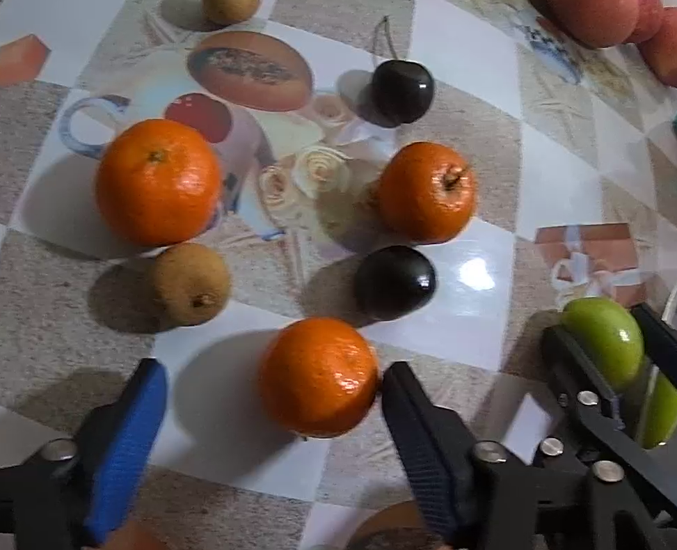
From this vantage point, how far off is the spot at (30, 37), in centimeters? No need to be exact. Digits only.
13
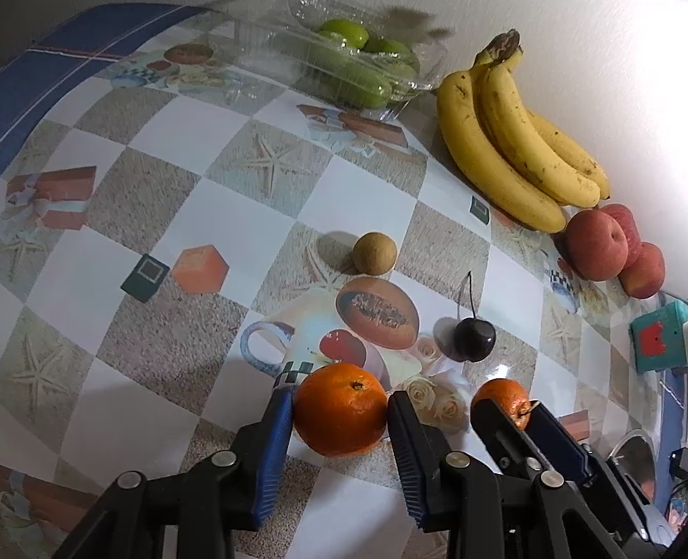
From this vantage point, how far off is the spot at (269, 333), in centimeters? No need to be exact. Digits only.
16
